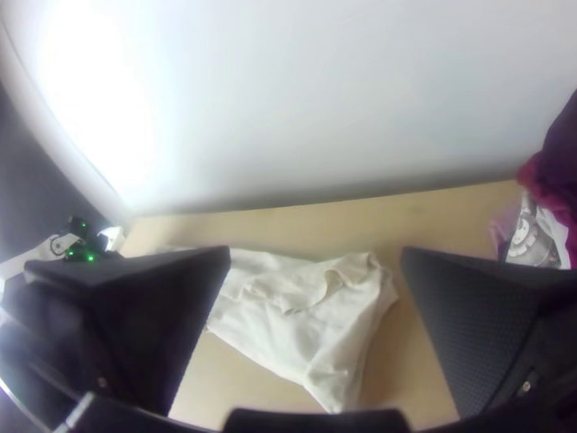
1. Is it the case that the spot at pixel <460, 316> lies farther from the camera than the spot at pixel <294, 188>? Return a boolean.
False
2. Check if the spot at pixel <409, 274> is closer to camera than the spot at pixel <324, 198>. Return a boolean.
True
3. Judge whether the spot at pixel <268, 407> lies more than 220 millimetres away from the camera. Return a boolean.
True
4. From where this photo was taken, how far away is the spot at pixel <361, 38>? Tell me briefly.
Somewhere near 354 millimetres.
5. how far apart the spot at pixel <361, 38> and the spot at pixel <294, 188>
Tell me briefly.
roughly 409 millimetres
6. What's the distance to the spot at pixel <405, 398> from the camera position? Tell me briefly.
Close to 258 millimetres.
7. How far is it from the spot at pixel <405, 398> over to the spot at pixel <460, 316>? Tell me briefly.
Close to 290 millimetres.
